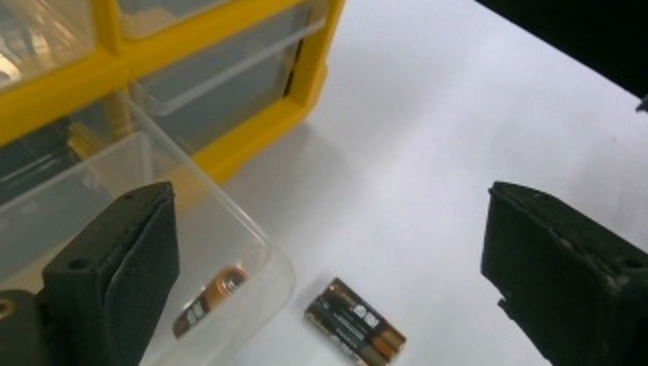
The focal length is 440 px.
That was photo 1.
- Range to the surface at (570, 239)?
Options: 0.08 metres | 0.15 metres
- 0.08 metres
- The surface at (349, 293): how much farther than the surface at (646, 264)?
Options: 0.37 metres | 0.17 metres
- 0.17 metres
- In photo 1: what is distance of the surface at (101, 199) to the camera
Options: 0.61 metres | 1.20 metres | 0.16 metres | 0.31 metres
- 0.16 metres
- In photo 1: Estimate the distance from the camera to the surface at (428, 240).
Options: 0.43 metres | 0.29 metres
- 0.29 metres
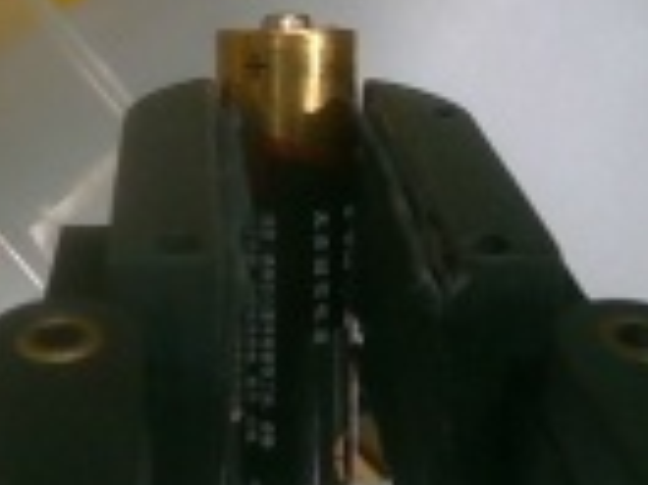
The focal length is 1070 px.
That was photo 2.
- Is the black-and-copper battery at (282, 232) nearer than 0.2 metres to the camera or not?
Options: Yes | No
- Yes
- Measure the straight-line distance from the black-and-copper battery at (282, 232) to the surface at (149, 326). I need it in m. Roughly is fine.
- 0.02 metres.
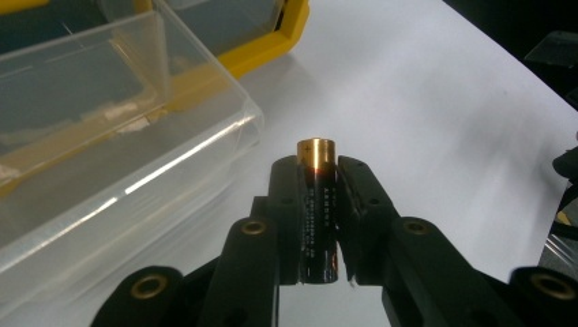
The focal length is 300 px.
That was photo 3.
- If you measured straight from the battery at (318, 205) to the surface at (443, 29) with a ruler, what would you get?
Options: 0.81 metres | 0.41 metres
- 0.41 metres
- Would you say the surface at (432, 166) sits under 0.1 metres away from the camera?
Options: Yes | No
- No
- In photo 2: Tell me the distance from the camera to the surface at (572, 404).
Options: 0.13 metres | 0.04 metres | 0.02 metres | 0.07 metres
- 0.07 metres
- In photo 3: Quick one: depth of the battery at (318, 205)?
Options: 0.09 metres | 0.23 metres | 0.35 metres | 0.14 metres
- 0.09 metres
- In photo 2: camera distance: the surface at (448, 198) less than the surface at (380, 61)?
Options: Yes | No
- Yes
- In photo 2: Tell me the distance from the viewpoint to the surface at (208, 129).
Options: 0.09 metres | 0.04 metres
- 0.09 metres
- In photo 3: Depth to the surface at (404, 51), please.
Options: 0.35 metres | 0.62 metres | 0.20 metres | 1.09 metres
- 0.35 metres
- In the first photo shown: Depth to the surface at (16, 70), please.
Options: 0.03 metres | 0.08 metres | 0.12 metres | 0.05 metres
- 0.12 metres
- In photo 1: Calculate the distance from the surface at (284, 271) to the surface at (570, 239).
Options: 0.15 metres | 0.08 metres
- 0.08 metres
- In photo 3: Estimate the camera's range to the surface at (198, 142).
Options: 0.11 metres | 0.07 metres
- 0.11 metres
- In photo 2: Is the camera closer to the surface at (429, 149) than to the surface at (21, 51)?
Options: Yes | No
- Yes
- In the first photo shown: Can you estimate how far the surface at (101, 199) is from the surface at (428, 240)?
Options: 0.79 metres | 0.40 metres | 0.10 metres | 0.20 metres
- 0.20 metres
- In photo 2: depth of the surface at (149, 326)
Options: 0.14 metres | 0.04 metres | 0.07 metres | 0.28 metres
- 0.07 metres
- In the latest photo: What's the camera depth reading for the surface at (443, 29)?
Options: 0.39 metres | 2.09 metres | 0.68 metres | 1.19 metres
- 0.39 metres
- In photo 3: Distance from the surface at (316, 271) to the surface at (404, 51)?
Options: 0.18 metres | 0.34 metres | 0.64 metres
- 0.34 metres
